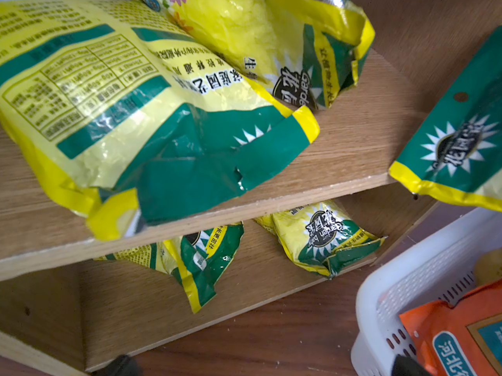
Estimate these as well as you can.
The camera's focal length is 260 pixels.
1. How far does the hand need to go straight ahead to be even with the bottom-tier bags located at (323, 241)?
About 16.1 cm.
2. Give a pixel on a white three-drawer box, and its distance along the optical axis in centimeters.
This image doesn't seem to have a white three-drawer box in it.
